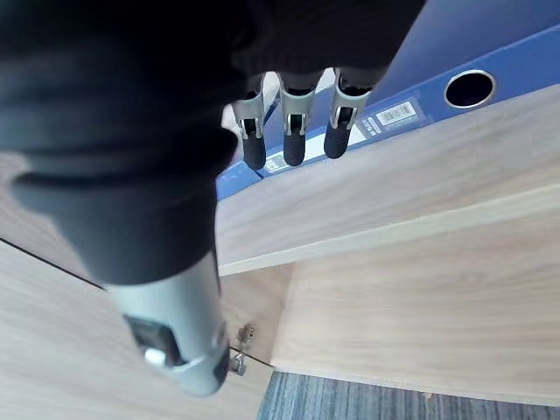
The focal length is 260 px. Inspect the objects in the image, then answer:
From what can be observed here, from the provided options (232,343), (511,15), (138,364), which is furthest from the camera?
(232,343)

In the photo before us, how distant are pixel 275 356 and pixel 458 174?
594 mm

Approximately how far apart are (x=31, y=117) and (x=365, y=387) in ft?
2.031

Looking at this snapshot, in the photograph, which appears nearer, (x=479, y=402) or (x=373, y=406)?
(x=479, y=402)

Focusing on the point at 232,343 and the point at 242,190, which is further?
the point at 232,343

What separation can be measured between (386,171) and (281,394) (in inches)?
24.02

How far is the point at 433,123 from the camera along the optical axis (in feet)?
0.678

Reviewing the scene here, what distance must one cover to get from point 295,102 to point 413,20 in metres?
0.079

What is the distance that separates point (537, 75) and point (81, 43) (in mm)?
236

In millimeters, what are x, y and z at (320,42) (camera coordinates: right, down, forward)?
(11, -41, 60)

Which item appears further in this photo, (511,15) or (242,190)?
(242,190)

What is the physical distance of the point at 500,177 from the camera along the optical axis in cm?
14.4

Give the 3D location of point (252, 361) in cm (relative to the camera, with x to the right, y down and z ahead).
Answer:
(-4.4, 31.0, 58.5)

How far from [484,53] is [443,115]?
0.043m

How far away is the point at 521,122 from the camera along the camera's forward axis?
156 millimetres

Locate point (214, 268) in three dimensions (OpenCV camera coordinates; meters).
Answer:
(-0.014, 0.011, 0.063)

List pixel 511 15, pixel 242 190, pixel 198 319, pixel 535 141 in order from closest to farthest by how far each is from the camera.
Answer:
1. pixel 198 319
2. pixel 535 141
3. pixel 511 15
4. pixel 242 190

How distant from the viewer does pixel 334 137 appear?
14.9cm

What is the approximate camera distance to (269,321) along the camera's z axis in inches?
25.35

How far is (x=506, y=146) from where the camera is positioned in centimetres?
15.3

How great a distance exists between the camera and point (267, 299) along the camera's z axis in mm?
654

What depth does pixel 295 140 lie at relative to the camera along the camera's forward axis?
0.161 metres

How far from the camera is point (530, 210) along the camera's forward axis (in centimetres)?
12.9
